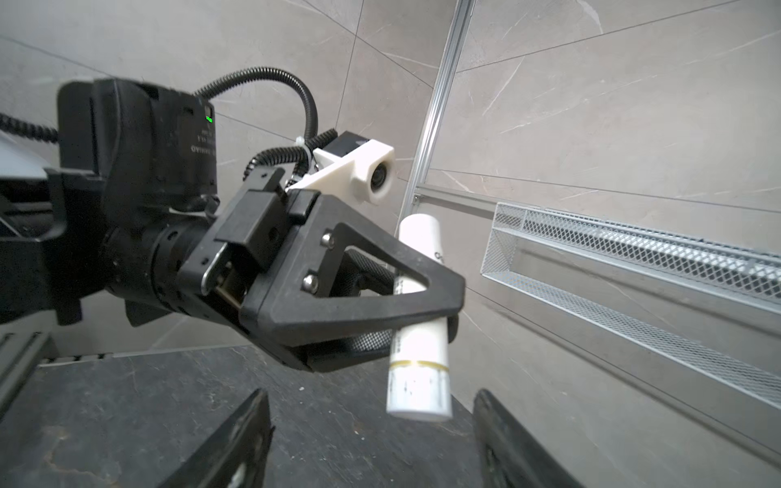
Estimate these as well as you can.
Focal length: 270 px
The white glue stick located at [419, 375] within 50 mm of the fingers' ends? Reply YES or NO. YES.
